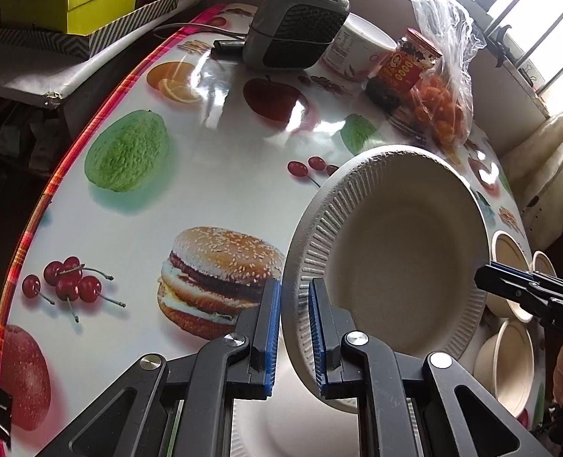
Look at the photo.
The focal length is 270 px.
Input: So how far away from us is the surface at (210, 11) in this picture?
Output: 36.8 centimetres
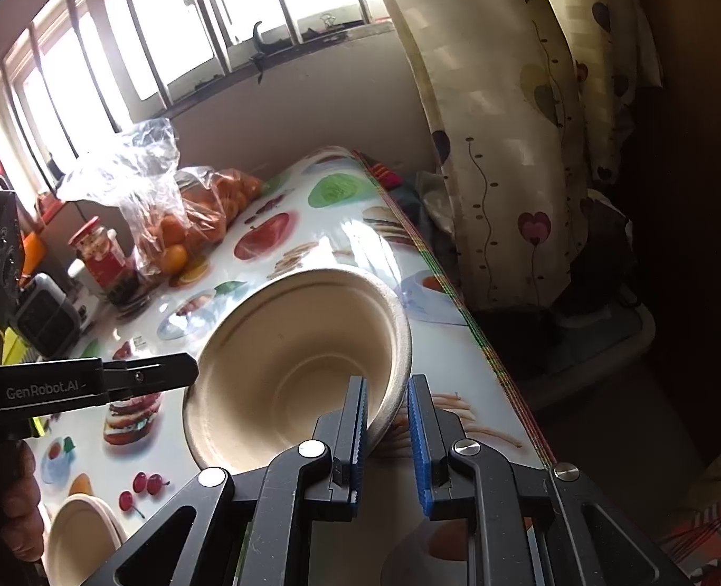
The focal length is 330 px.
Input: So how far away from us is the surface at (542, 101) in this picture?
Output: 26.0 centimetres
